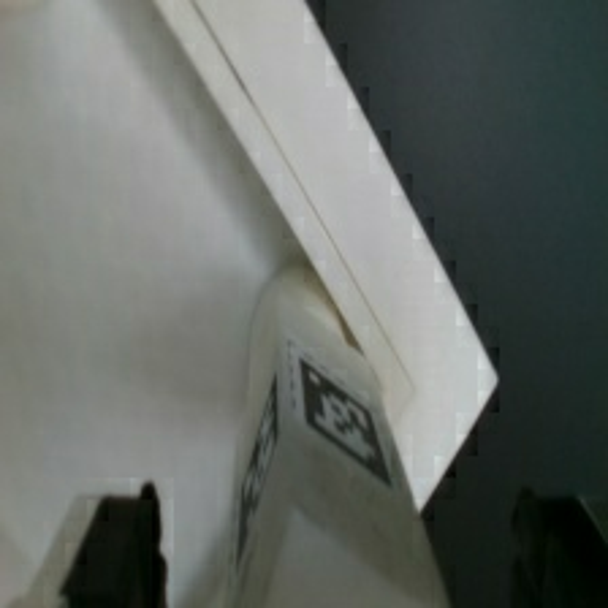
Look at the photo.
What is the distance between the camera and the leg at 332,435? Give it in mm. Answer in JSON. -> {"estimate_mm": 77}
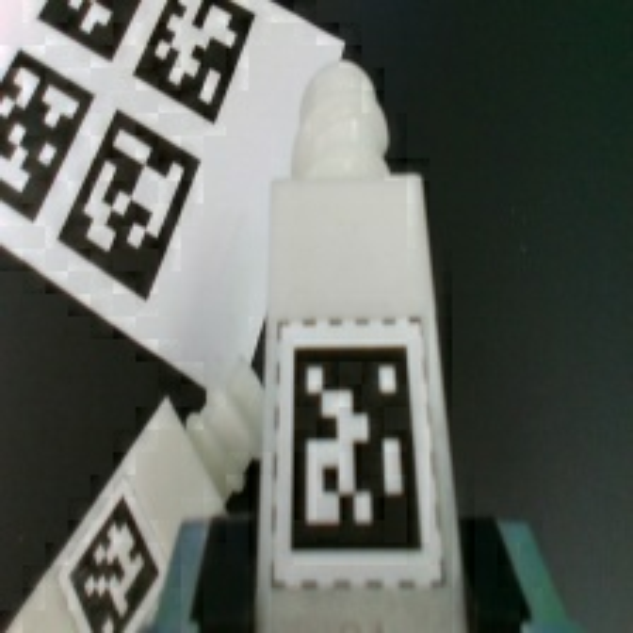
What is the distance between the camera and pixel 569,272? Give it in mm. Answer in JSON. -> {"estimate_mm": 208}
